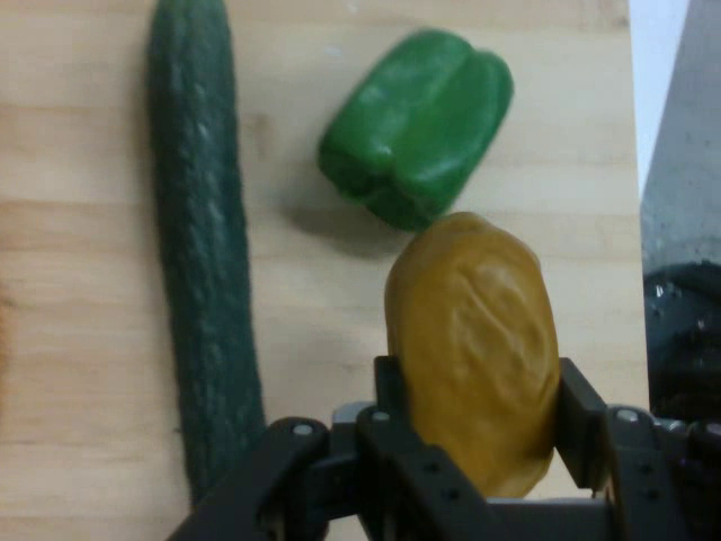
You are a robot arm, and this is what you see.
farther from camera (pixel (439,264) vs pixel (607,161)) - Pixel (607,161)
distance between the yellow potato at (473,339) and pixel (123,255) - 20.6 centimetres
pixel (607,161) / pixel (18,159) distance - 28.3 centimetres
measured depth of the yellow potato at (473,339) - 16.6 centimetres
pixel (123,255) distance to camera - 31.7 centimetres
distance camera to pixel (18,159) - 31.9 centimetres
